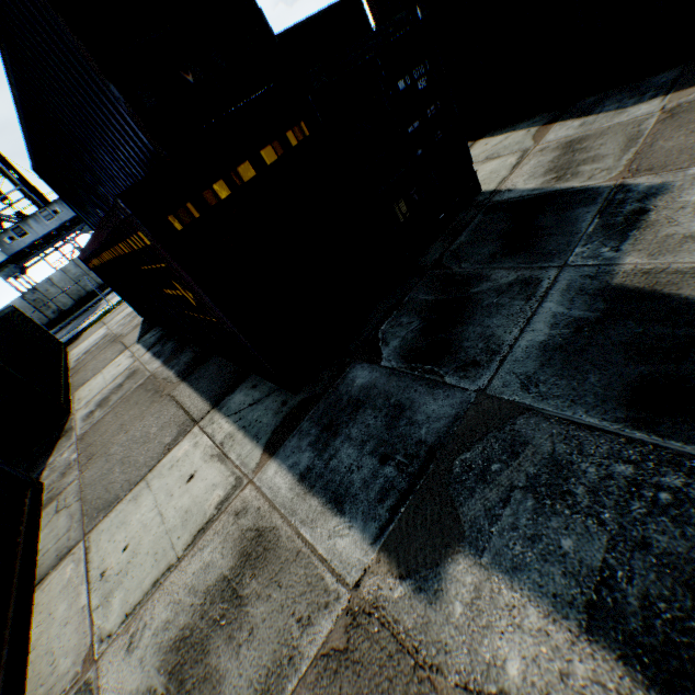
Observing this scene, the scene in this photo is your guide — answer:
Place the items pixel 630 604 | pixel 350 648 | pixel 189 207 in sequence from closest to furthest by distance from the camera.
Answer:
1. pixel 630 604
2. pixel 350 648
3. pixel 189 207

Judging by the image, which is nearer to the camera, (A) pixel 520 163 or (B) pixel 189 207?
(B) pixel 189 207

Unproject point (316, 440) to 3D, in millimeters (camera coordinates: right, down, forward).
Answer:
(-359, 1067, 4043)

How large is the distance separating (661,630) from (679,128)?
6.27m

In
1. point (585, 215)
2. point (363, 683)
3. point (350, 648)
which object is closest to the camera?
point (363, 683)

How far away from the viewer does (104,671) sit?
3.24m

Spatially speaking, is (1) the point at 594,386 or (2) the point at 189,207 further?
(2) the point at 189,207

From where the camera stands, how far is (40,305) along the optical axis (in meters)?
30.2

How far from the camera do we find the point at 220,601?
124 inches

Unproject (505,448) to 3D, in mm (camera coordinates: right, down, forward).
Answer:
(1288, 825, 2850)

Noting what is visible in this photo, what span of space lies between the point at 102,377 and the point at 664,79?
1507 centimetres

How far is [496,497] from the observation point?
2.62 meters

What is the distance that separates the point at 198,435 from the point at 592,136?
8.25 metres

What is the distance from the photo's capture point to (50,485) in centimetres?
690

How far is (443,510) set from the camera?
2.75 meters

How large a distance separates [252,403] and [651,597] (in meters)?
4.62

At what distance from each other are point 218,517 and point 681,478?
407cm

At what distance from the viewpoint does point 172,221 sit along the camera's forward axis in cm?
363

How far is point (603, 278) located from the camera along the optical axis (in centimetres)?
362

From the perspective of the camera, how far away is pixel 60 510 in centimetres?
594

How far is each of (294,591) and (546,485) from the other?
2153 mm

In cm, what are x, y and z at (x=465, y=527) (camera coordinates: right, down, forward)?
(87, 133, 258)

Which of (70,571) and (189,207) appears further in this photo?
(70,571)
